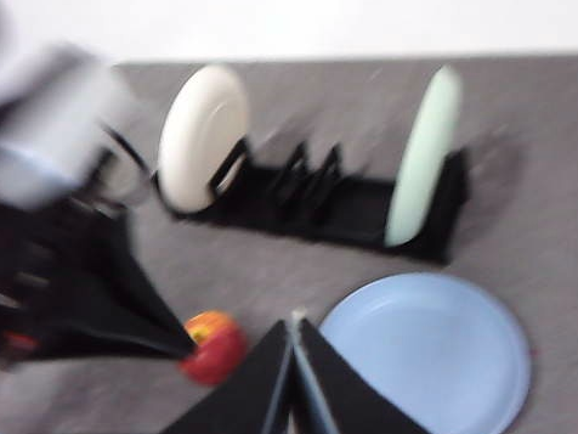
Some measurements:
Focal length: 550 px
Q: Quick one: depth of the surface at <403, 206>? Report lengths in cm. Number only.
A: 51.8
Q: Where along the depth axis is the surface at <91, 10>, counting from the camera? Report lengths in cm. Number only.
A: 111.8
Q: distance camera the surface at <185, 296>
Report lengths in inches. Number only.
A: 27.1
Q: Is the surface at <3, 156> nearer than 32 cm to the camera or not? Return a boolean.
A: True
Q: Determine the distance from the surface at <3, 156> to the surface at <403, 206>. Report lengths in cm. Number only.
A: 36.4
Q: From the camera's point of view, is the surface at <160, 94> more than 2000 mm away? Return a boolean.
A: False
